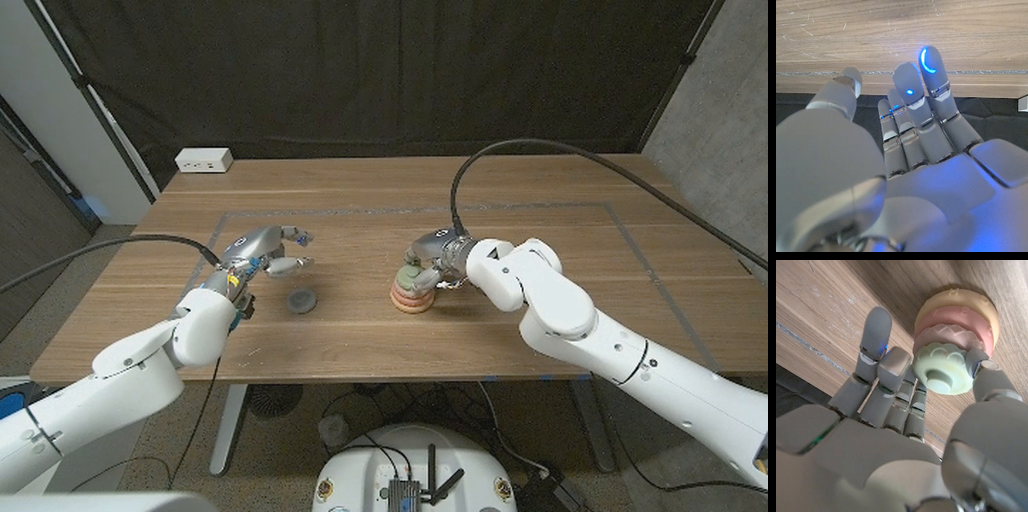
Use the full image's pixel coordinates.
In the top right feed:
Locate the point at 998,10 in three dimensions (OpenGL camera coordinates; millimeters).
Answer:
(110, 121, -171)

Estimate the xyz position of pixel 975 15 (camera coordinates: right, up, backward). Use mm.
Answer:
(88, 122, -182)

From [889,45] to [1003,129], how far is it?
0.509 metres

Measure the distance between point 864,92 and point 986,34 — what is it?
514 mm

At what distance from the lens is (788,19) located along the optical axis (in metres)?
0.238

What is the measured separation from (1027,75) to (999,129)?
0.879 feet

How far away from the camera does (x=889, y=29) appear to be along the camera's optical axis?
0.232 meters

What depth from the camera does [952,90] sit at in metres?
0.507

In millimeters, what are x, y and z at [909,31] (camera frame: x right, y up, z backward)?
(13, 125, -229)

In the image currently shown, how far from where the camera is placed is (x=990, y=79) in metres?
0.380

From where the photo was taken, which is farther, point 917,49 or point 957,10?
point 917,49

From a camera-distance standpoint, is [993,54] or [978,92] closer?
[993,54]

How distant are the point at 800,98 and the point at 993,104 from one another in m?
0.865

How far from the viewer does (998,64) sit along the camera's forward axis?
0.973 feet

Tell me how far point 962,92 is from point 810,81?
1.705 ft

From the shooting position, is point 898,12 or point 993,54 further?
point 993,54

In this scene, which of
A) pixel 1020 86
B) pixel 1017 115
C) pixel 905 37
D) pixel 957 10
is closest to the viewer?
pixel 957 10

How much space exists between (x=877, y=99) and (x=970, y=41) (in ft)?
1.662

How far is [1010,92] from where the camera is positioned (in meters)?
0.480

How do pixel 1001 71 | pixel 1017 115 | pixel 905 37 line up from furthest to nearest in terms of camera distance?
pixel 1017 115
pixel 1001 71
pixel 905 37

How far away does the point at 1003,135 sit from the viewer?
0.551m

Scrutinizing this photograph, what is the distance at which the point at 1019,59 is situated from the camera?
0.888 ft

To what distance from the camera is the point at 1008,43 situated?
22.8 centimetres
